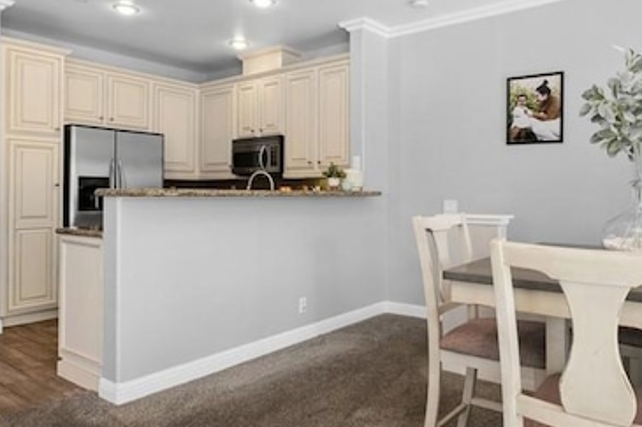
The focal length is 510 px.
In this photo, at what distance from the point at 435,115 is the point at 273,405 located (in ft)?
8.63

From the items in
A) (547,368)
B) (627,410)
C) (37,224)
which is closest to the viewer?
(627,410)

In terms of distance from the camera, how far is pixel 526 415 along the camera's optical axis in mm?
1266

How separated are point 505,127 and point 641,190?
7.04ft

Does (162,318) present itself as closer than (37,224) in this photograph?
Yes

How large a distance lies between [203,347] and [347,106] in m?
2.29

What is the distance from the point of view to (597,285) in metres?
1.09

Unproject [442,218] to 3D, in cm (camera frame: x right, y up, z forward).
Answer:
(52, -2, 210)

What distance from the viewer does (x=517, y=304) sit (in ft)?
4.93

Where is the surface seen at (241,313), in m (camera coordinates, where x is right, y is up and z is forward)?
(-0.48, -0.63, 3.37)

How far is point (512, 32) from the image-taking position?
3699 mm

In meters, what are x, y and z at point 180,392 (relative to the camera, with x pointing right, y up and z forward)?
(-0.74, -0.95, 2.91)

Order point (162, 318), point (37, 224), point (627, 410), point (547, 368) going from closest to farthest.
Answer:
1. point (627, 410)
2. point (547, 368)
3. point (162, 318)
4. point (37, 224)

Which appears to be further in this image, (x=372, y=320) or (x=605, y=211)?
(x=372, y=320)

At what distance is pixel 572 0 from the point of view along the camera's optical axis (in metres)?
3.38

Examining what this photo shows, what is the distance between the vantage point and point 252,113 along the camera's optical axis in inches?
207

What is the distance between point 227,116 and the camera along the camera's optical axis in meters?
5.57

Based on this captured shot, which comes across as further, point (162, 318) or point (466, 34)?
point (466, 34)

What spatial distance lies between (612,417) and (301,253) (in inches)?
108

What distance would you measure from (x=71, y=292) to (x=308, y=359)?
1.49 m

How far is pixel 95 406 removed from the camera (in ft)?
9.14

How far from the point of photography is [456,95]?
404cm

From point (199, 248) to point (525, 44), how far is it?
2738 millimetres
